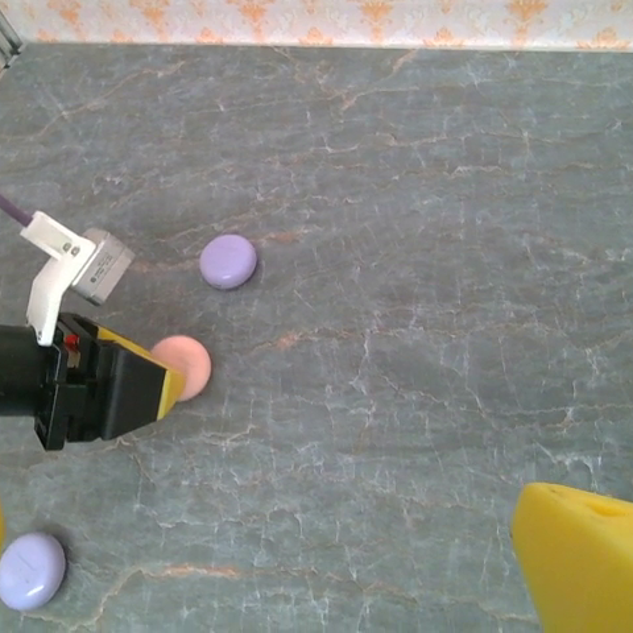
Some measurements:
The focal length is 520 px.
**Were the photo reflected across its vertical midline, where would the flat lavender disc end up, right or left?**
Right.

**Which side edge, left or right, could the flat lavender disc reach only after the longer sideways trip?**
Right.

